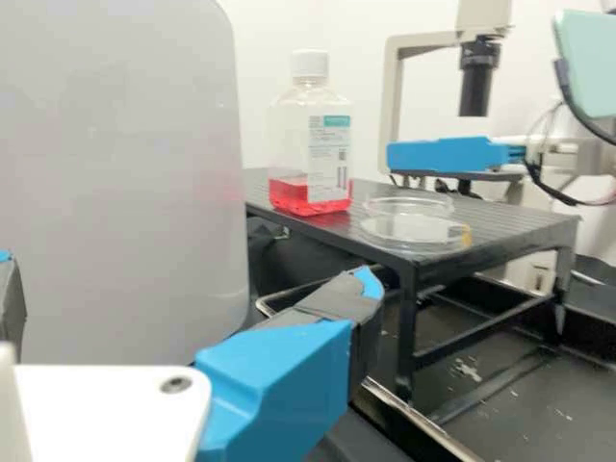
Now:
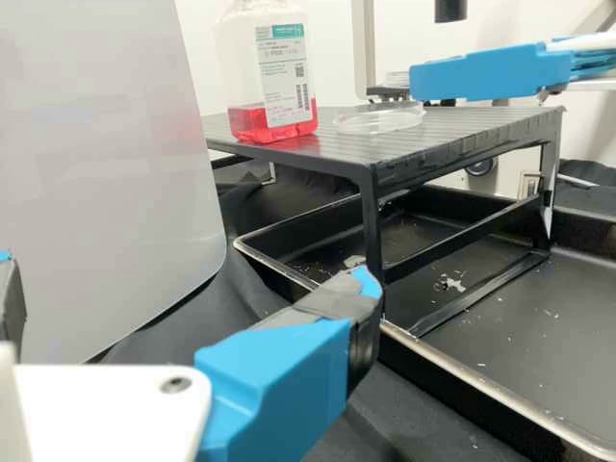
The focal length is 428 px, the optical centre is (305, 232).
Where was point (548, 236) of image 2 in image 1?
[558, 332]
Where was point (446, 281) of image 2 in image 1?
[461, 367]
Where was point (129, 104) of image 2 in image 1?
[186, 170]
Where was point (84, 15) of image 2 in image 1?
[162, 92]
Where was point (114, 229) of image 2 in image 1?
[153, 284]
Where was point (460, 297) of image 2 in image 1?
[477, 388]
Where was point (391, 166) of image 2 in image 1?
[432, 264]
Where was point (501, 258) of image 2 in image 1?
[515, 350]
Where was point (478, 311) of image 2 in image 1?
[494, 404]
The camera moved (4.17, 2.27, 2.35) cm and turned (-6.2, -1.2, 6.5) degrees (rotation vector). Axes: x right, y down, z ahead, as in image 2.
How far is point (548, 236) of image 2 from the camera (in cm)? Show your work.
Match in image 1: (558, 332)
Lens distortion: small
Without the rotation = (558, 332) rotated by (6.2, 1.2, -6.5) degrees = (573, 256)
Parallax in x = 573 - 548 = 25 px
Pixels from centre = 573 - 305 = 268 px
Depth = (focal length * move right - pixels from centre * move ahead) / parallax = (428 * 4.17 - 268 * 2.35) / 25 = (1784.76 - 629.8) / 25 = 1154.96 / 25 = 46.2 cm
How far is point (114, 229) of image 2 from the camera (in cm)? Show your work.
Match in image 1: (153, 284)
Lens distortion: small
Without the rotation = (153, 284) rotated by (6.2, 1.2, -6.5) degrees = (168, 253)
Parallax in x = 168 - 114 = 54 px
Pixels from centre = 168 - 305 = -137 px
Depth = (focal length * move right - pixels from centre * move ahead) / parallax = (428 * 4.17 - (-137) * 2.35) / 54 = (1784.76 - (-321.95)) / 54 = 2106.71 / 54 = 39.0 cm
